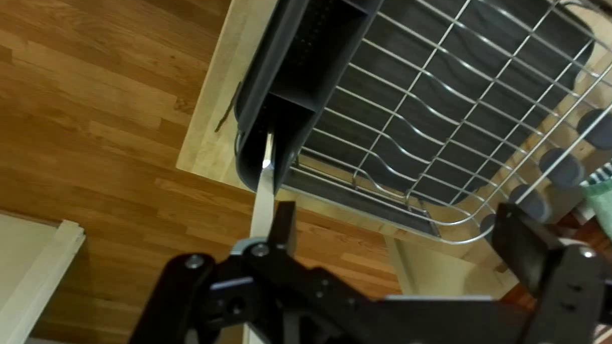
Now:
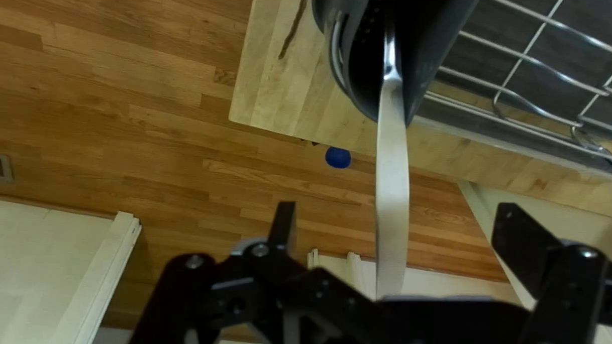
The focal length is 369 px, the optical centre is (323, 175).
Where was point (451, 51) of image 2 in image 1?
[324, 144]
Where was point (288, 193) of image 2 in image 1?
[233, 215]
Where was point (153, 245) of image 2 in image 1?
[95, 256]
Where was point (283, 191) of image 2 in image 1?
[229, 213]
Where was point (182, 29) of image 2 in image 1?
[150, 61]
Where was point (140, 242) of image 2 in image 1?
[82, 251]
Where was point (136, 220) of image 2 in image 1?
[81, 229]
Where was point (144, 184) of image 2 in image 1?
[94, 195]
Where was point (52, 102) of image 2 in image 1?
[12, 110]
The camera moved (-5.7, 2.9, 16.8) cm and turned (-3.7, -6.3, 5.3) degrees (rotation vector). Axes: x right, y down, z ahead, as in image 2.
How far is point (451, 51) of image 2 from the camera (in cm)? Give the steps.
Same point in image 1: (324, 144)
Lens distortion: small
Corrected for the turn = (324, 144) rotated by (3.7, 6.3, -5.3) degrees = (361, 118)
Parallax in x = 361 - 451 = -90 px
Pixels from centre = 361 - 323 = 38 px
Depth = (focal length · move right - pixels from centre · move ahead) / parallax = (369 · (-5.7) - 38 · 16.8) / (-90) = (-2103.3 - 638.4) / (-90) = -2741.7 / (-90) = 30.5 cm
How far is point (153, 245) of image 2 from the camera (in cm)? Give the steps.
Same point in image 1: (95, 256)
Lens distortion: small
Corrected for the turn = (95, 256) rotated by (3.7, 6.3, -5.3) degrees = (157, 245)
Parallax in x = 157 - 153 = 4 px, too small to triangulate
Estimated depth ≈ 183.2 cm
